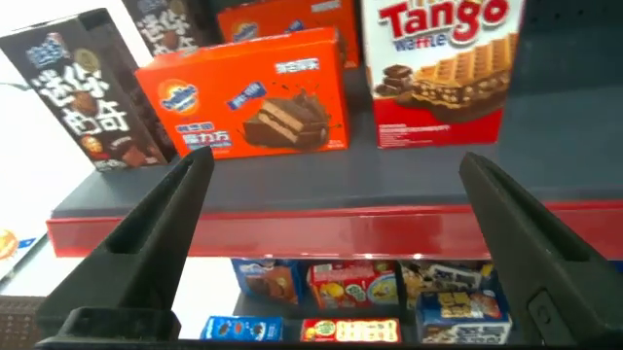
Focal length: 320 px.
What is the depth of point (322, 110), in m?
0.27
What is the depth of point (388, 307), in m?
0.60
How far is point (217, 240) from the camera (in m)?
0.28
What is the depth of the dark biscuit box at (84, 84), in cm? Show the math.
True span ~ 15.0 cm
Edge pixels: (49, 22), (131, 167)
Apparent span = sqrt((131 - 49)**2 + (167 - 22)**2) = 167 px
Depth = focal length * true span / apparent span = 320 * 15.0 / 167 = 28.7 cm
